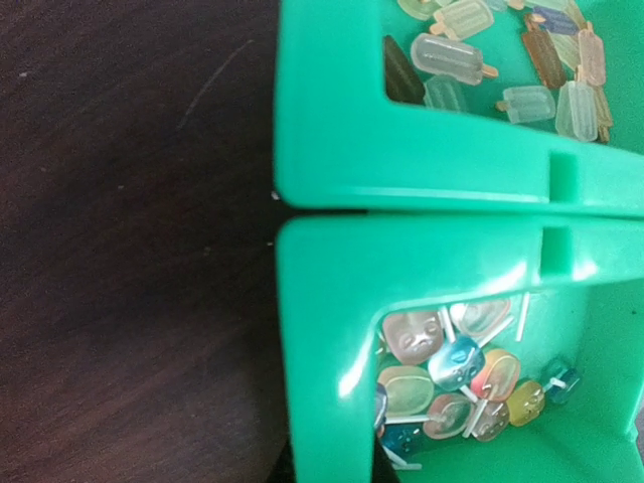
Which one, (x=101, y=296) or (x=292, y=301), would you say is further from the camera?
(x=101, y=296)

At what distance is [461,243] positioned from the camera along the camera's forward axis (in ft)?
0.161

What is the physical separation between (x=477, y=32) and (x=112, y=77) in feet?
0.531

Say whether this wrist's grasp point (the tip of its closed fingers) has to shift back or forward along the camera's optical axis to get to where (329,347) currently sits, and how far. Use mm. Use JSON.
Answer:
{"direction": "back", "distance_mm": 44}

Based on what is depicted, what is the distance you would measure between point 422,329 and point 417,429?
0.150ft

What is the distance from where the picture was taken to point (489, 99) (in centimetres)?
11.2

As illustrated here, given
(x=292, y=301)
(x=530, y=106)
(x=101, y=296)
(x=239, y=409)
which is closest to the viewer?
(x=292, y=301)

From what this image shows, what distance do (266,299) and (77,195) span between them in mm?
103

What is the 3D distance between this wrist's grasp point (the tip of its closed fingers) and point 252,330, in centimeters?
7.3

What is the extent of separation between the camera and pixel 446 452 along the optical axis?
0.418 ft

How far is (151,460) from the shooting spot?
146mm

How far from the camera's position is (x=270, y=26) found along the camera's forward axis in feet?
0.454

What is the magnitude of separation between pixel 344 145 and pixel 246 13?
0.145m

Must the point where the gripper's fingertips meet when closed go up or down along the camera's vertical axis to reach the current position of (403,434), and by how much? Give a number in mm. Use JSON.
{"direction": "down", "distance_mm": 21}

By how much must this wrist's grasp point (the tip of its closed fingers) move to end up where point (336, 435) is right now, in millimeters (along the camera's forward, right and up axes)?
(-38, 0, 20)

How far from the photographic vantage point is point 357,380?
52 millimetres

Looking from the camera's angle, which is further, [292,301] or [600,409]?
[600,409]

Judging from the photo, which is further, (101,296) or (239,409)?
(239,409)

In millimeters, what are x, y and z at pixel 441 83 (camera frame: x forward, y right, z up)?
(105, 39, 59)

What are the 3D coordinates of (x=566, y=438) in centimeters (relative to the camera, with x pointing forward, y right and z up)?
(12.3, 11.7, -9.3)

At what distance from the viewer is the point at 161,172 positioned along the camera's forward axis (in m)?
0.135

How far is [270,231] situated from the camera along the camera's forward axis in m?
0.151

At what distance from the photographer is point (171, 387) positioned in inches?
5.74

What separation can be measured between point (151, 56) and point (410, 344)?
0.168m

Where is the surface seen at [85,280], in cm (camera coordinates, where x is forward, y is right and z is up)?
(13.0, -11.5, -1.3)

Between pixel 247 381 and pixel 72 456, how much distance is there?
12.4cm

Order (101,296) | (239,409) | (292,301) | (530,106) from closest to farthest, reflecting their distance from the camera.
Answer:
(292,301) < (530,106) < (101,296) < (239,409)
